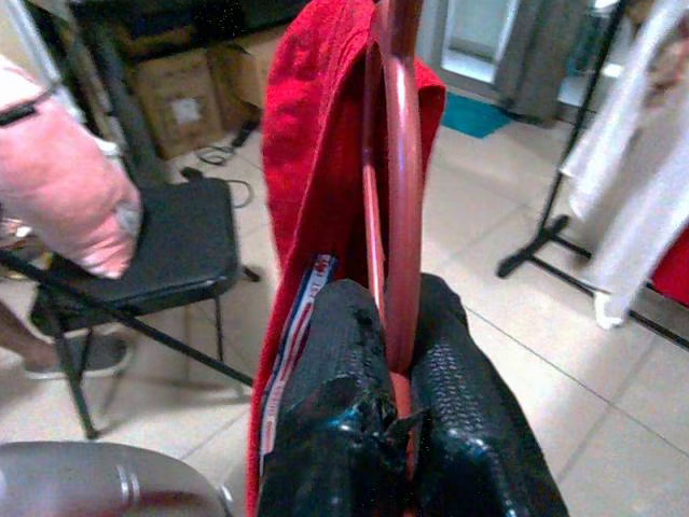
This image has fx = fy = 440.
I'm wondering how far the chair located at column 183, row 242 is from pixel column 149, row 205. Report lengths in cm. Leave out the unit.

18.2

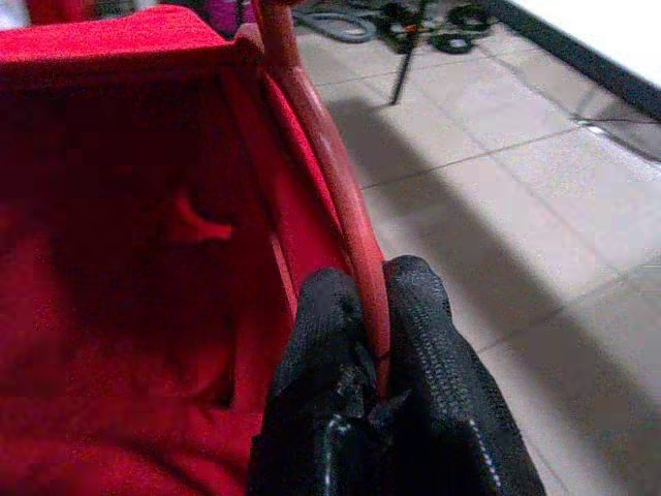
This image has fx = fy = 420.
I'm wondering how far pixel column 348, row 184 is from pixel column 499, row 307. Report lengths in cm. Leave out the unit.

97.5

